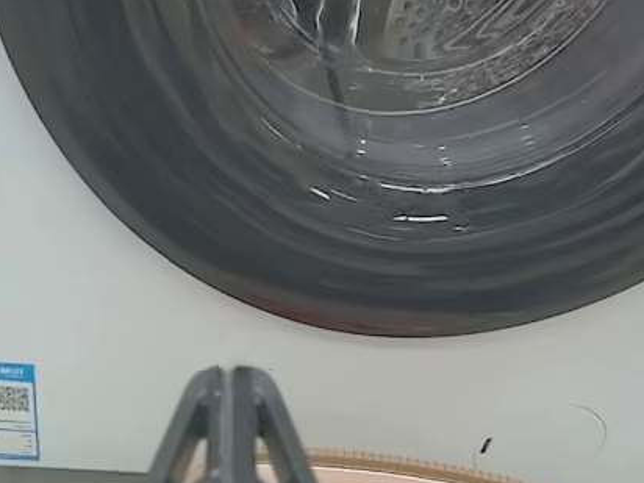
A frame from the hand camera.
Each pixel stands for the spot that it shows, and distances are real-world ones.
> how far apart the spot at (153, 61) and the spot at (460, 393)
about 34.3 cm
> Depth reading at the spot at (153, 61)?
about 43.1 cm
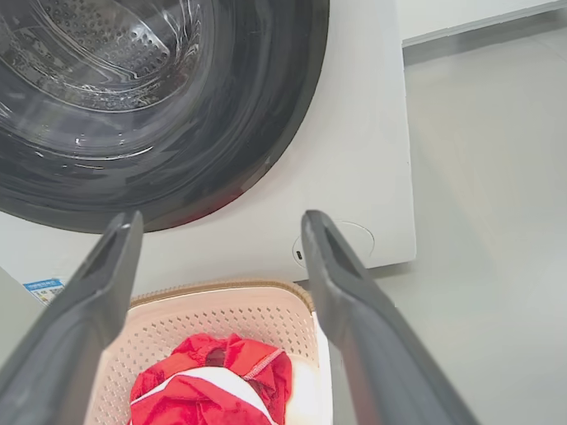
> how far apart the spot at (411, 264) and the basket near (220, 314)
about 30.5 cm
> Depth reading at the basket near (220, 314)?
about 52.4 cm
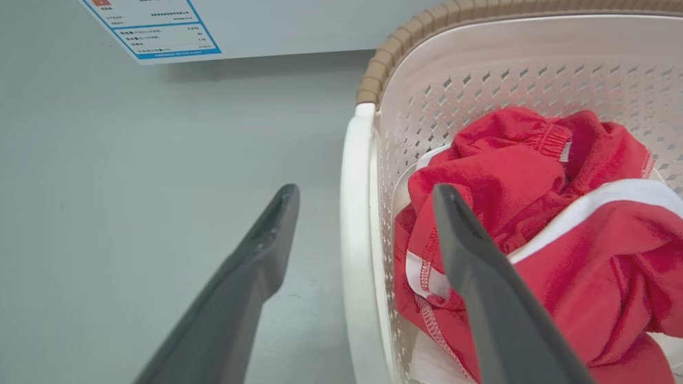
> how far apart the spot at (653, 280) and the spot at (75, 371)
about 37.9 cm
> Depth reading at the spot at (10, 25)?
about 36.5 cm
